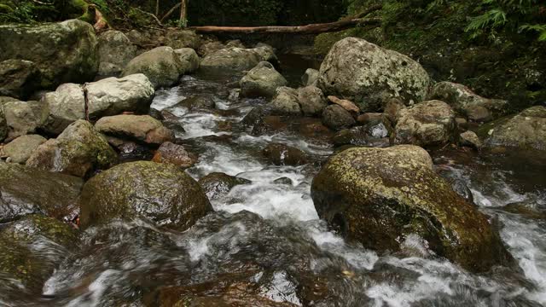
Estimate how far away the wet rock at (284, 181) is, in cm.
587.5
